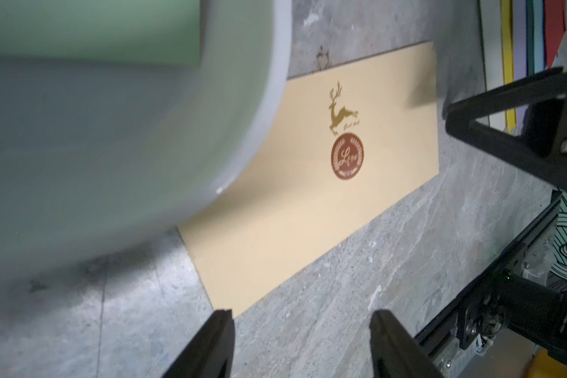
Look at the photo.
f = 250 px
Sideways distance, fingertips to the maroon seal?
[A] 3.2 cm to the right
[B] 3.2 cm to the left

[A]

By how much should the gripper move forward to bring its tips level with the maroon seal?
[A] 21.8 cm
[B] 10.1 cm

[B]

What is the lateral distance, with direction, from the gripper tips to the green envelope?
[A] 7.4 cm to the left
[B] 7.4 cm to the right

[A]

